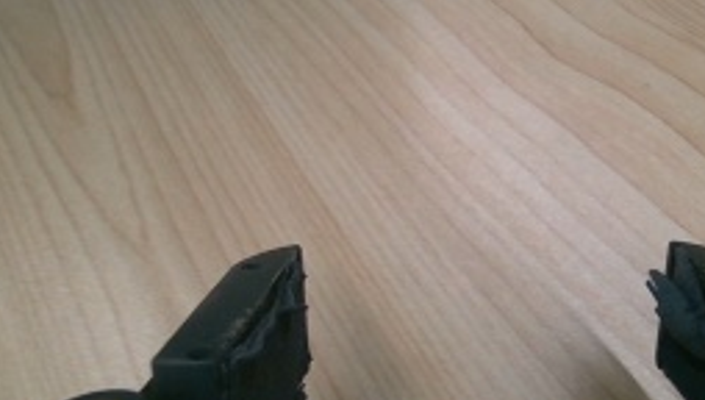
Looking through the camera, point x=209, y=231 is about 0.14 meters away.
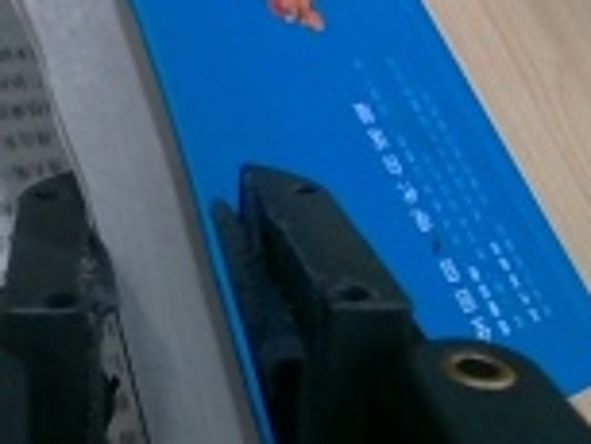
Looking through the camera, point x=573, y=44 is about 0.32 meters away.
